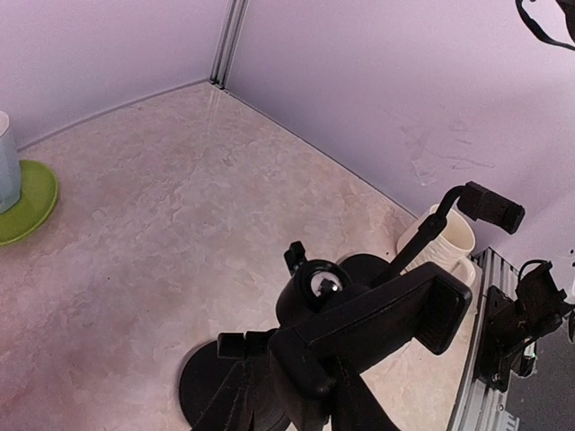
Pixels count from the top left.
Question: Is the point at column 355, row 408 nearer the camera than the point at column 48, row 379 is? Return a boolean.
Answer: true

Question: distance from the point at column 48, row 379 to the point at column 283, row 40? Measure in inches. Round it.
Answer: 27 inches

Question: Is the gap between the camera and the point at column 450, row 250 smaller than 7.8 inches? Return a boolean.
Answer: false

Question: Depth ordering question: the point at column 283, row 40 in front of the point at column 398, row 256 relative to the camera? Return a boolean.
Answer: false

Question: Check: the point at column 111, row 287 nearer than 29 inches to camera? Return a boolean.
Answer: true

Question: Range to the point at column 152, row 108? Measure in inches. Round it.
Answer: 21 inches

